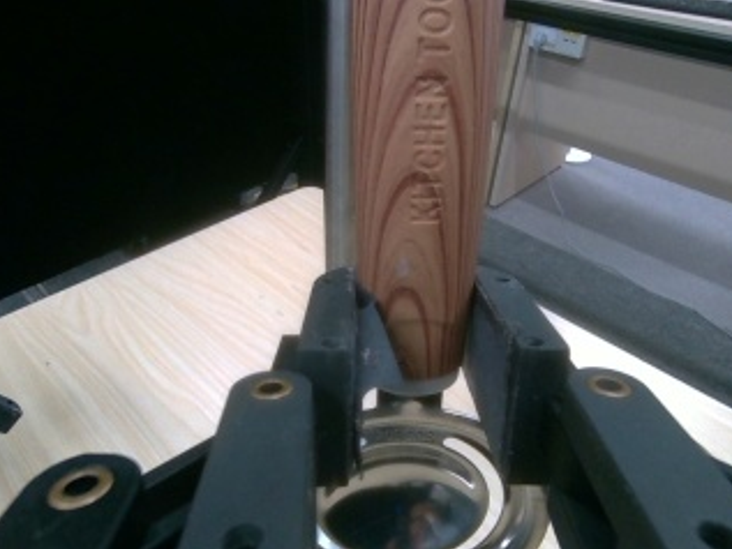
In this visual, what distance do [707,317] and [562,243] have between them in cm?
58.3

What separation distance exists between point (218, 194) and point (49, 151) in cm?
51.6

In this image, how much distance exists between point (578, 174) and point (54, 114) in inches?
92.82

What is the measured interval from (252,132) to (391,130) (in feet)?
4.945

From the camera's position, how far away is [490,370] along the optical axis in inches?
3.33

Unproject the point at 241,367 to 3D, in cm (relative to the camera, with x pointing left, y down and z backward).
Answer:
(11.3, 8.5, -45.4)

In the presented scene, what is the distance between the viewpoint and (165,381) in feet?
1.443

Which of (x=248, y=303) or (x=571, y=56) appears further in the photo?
(x=571, y=56)

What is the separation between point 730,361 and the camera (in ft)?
5.346

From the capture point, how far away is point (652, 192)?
247.3cm

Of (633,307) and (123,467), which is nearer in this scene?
(123,467)

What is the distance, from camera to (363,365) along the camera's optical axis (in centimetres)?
9.2

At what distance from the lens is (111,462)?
0.061 metres

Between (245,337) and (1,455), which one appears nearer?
(1,455)

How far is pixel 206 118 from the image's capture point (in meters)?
1.338

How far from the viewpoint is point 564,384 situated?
73mm

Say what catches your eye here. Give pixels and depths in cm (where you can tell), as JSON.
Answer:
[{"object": "wooden handle", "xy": [430, 171], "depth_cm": 8.2}, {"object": "pole", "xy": [340, 125]}]

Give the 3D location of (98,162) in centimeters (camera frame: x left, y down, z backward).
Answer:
(60.9, -25.5, -113.6)
